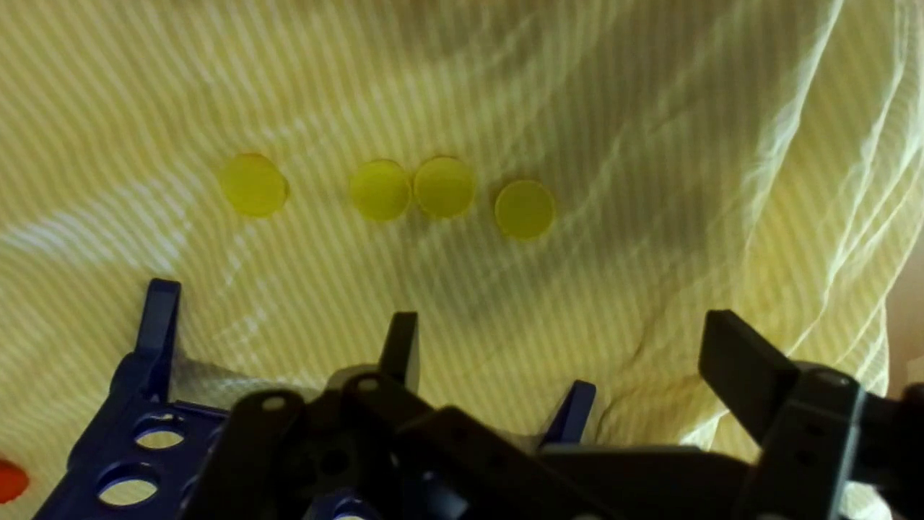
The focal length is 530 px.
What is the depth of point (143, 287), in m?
0.293
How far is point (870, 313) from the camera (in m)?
0.294
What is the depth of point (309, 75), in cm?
24.9
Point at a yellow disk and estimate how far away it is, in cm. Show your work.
Pixel: (524, 206)
Endpoints: (494, 210), (554, 210)
Size in pixels = 554 - 494 = 60 px
True size ≈ 3.1 cm
Depth = focal length × true size / size in pixels = 530 × 3.1 / 60 = 27.4 cm
